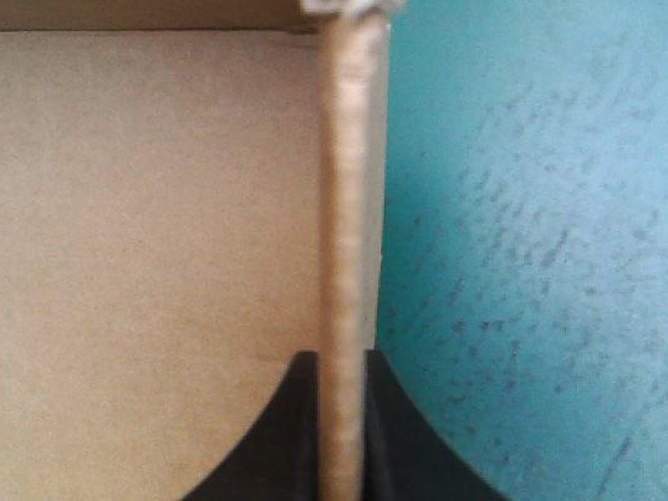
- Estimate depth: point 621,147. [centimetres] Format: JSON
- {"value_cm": 21.9}
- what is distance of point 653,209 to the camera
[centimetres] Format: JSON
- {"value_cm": 21.4}
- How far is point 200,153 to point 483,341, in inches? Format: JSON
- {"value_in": 4.9}
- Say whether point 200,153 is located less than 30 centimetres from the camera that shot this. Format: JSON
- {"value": true}
